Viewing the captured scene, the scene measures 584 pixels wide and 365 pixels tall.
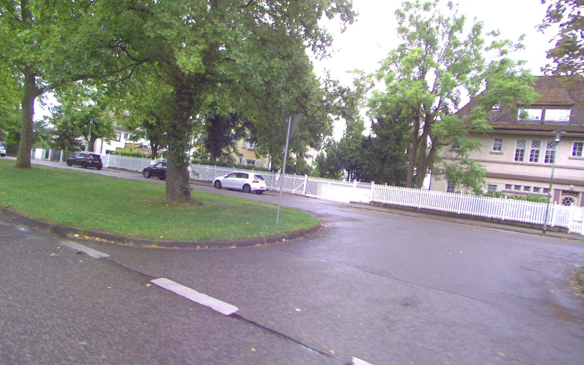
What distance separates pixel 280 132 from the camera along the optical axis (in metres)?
13.0

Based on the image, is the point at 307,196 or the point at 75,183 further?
the point at 307,196

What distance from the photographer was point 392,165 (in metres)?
29.3

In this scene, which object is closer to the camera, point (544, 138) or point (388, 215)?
point (388, 215)

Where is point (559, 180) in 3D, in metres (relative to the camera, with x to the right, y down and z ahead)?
(19.76, -0.11, 24.93)

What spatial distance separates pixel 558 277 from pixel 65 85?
40.3ft

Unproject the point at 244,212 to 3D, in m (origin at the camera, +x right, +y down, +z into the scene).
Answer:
(-1.60, 0.98, 11.20)

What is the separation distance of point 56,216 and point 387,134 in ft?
85.4

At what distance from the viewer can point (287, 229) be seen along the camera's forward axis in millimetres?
8887

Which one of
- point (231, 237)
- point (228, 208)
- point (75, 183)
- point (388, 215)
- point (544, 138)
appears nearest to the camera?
point (231, 237)

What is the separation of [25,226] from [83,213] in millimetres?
1132

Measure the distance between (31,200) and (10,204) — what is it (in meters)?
0.98

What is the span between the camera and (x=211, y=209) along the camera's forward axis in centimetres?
1064

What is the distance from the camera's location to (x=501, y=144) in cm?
2773

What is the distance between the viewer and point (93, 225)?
733cm

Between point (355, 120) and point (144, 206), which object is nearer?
point (355, 120)

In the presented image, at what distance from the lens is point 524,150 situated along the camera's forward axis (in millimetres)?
26275

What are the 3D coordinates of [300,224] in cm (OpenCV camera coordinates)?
(25, 122, 1008)

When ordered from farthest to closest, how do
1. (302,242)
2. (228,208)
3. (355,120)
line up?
(228,208) → (355,120) → (302,242)

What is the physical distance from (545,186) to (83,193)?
29.7 metres

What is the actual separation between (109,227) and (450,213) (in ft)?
66.5

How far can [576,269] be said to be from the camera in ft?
27.2

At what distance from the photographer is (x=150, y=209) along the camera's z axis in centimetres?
974
